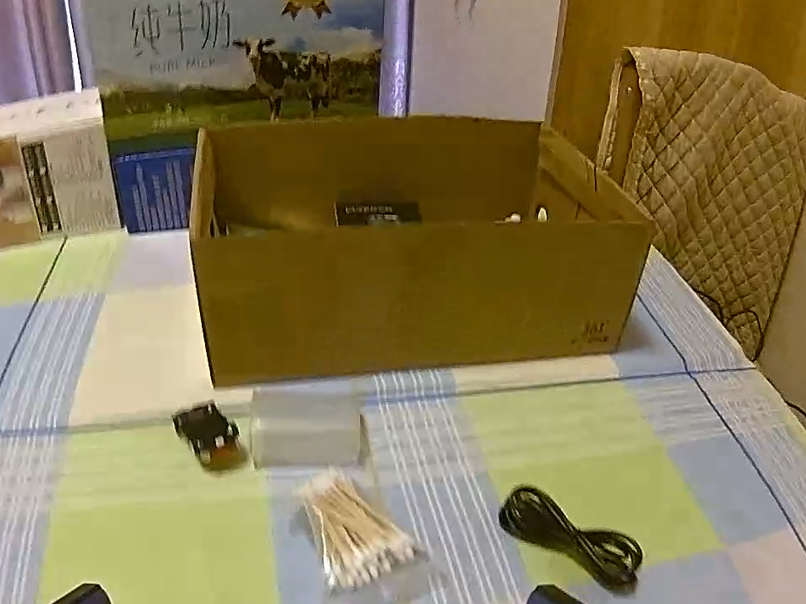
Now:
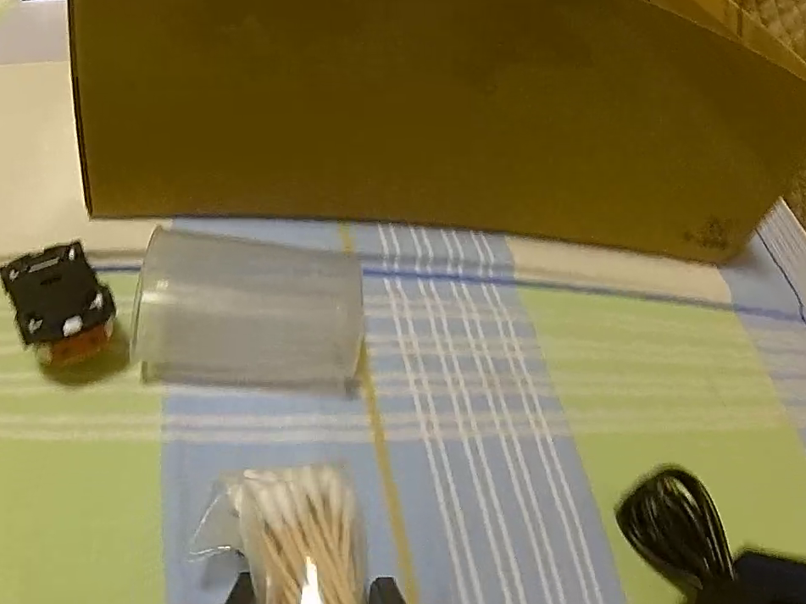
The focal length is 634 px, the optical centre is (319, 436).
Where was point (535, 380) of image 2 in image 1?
[467, 446]
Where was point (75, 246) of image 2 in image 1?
[211, 404]
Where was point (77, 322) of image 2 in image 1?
[221, 440]
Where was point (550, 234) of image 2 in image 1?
[479, 361]
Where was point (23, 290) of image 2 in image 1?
[187, 428]
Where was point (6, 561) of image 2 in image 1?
[196, 552]
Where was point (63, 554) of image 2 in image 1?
[224, 547]
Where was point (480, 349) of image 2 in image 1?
[433, 434]
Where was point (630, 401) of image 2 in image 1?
[528, 450]
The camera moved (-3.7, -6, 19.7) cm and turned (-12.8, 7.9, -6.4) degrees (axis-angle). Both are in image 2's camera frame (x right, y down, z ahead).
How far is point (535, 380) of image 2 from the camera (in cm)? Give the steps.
Match in image 1: (467, 446)
Lens distortion: too large to triangulate
Depth by eye ≈ 23.2 cm
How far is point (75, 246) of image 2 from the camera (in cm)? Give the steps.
Match in image 1: (211, 404)
Lens distortion: too large to triangulate
Depth by eye ≈ 21.0 cm
